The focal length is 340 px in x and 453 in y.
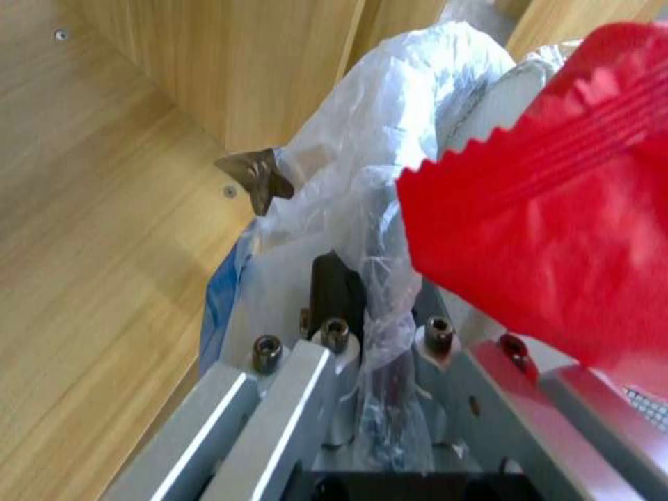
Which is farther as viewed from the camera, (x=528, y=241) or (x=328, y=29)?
(x=328, y=29)

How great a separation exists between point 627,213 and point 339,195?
0.085 metres

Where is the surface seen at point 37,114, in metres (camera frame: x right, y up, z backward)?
(-0.314, 0.111, -0.356)

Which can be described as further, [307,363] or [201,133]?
[201,133]

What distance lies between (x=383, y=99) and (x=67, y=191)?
0.347 meters

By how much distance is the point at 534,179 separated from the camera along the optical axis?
0.078m

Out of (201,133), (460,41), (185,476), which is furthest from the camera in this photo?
(201,133)

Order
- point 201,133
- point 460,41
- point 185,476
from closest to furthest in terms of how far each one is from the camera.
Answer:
point 185,476
point 460,41
point 201,133

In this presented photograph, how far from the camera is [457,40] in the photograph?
141mm

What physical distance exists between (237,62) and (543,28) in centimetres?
93.8

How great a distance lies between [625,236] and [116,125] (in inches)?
17.62

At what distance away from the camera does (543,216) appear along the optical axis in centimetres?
7.9

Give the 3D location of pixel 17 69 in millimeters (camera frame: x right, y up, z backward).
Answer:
(-349, 153, -372)

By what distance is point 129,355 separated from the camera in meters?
0.287

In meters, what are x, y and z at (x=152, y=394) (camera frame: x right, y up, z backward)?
(-0.150, -0.087, -0.280)

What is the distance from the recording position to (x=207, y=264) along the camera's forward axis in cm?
34.5

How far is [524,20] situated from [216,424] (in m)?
1.140

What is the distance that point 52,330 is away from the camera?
0.909 ft

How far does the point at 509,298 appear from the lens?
8.5 cm

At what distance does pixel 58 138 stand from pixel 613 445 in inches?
18.20

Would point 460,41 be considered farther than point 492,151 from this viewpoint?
Yes

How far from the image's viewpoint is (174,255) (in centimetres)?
33.8

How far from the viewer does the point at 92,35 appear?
0.421 metres
